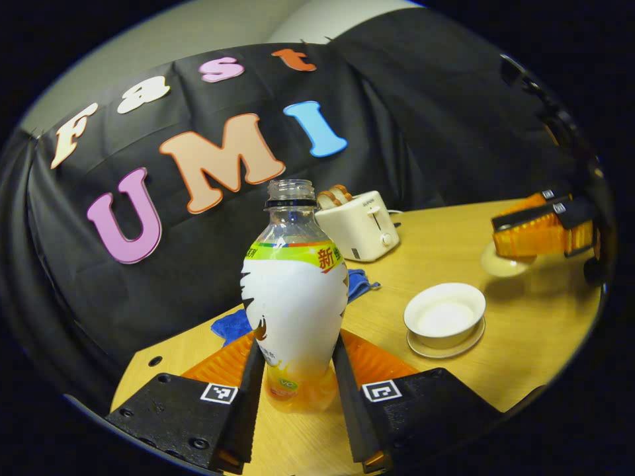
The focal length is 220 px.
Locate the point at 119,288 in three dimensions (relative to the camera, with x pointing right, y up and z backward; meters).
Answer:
(-0.593, -0.173, -0.410)

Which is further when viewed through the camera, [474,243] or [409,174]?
[409,174]

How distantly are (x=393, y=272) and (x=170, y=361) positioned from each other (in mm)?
548

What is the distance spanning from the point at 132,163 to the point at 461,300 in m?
0.85

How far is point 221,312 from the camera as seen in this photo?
575 millimetres

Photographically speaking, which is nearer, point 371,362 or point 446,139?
point 371,362

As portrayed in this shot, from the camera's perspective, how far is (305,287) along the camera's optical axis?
88mm

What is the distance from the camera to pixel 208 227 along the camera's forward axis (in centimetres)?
57.1

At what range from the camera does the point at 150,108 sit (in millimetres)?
439

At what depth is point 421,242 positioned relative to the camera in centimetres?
48.5

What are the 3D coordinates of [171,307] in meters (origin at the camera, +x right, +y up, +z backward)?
(-0.437, -0.242, -0.498)

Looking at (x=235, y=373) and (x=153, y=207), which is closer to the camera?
(x=235, y=373)

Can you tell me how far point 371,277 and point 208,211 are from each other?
1.635 feet

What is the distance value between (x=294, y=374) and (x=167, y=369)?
43.2 centimetres

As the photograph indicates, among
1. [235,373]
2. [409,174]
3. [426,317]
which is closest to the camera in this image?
[235,373]

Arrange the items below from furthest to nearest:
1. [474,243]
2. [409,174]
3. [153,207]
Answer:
[409,174], [153,207], [474,243]

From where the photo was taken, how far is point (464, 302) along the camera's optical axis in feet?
0.58

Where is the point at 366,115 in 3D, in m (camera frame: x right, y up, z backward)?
(0.258, 0.692, -0.874)

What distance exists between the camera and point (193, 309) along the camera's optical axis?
532mm

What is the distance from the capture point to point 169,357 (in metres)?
0.34

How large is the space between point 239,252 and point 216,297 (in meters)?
0.18

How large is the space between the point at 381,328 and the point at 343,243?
0.32 meters

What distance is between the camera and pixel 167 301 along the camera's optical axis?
19.37 inches
